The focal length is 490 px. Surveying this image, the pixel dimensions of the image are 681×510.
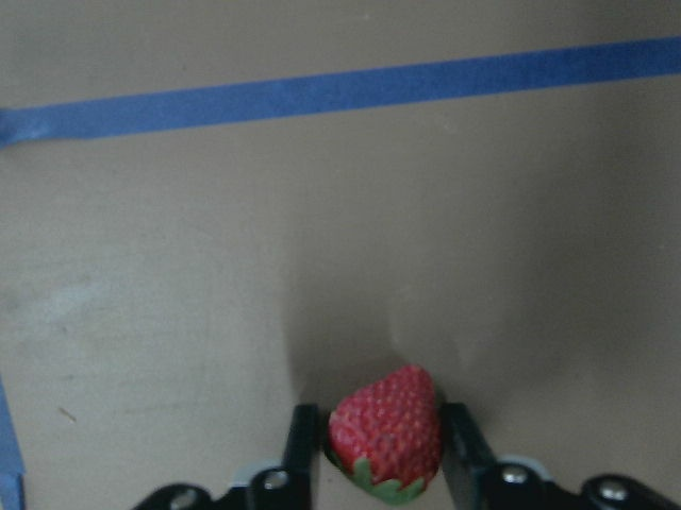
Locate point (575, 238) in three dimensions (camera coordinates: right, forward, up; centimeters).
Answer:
(6.9, 14.7, 0.5)

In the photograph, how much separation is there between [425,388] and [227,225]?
2.95 inches

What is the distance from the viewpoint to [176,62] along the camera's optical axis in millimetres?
133

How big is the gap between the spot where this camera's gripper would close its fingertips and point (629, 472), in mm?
85

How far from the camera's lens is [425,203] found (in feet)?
0.469

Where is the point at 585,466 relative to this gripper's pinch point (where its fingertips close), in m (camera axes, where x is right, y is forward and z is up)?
(0.068, 0.002, -0.012)

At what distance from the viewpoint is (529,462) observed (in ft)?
0.514

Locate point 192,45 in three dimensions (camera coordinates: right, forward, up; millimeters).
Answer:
(-40, 132, 57)

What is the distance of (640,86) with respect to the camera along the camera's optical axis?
0.456 feet

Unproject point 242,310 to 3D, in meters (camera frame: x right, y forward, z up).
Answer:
(-0.030, 0.147, -0.016)

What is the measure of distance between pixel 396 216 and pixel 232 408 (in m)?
0.078

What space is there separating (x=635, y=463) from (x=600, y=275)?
67mm

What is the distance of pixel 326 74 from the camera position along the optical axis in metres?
0.135

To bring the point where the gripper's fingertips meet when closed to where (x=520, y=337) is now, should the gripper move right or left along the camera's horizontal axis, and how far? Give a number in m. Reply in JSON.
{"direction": "right", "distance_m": 0.043}

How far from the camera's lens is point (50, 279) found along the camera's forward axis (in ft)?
0.468

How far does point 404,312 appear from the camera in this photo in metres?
0.149

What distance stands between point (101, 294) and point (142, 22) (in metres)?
0.076

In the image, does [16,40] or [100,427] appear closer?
[16,40]

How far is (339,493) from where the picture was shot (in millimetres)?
160

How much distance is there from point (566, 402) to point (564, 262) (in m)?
0.046

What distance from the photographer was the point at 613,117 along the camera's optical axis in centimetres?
14.0

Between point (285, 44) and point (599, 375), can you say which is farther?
point (599, 375)

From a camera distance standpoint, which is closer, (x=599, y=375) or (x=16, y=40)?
(x=16, y=40)
